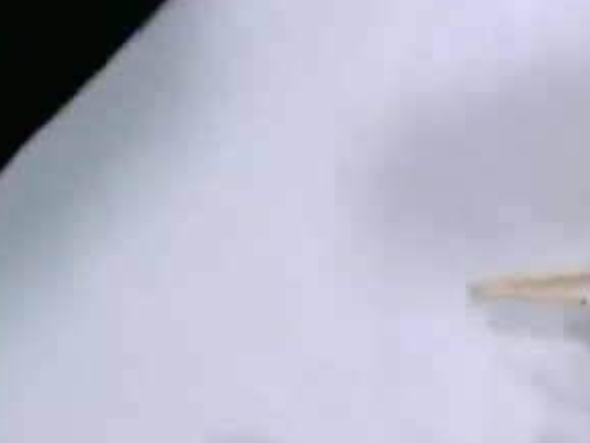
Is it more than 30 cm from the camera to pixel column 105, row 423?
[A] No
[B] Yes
B
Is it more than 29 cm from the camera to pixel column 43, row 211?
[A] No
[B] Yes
B
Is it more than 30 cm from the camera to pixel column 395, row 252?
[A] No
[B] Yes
B
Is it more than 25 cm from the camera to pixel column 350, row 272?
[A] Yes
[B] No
A
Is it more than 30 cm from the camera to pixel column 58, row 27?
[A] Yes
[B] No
A
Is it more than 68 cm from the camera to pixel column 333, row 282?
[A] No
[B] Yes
A
